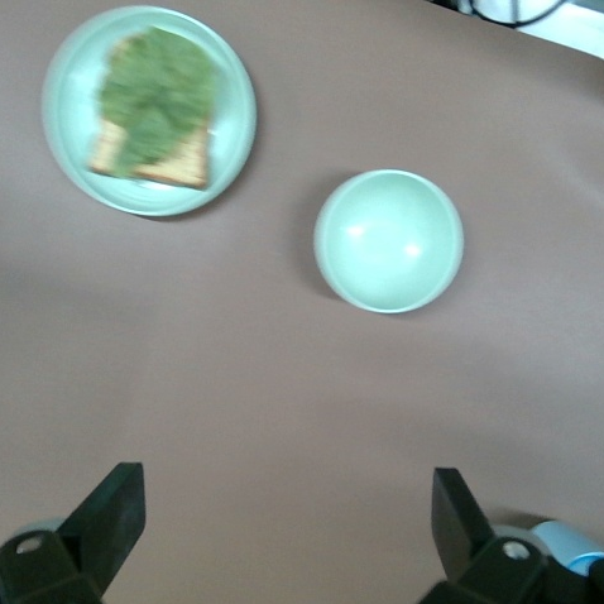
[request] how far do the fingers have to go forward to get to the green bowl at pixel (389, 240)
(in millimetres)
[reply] Roughly 354 mm.
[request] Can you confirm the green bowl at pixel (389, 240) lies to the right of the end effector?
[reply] Yes
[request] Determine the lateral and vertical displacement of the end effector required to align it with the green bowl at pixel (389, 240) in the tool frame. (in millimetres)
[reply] Right by 82 mm, up by 102 mm.
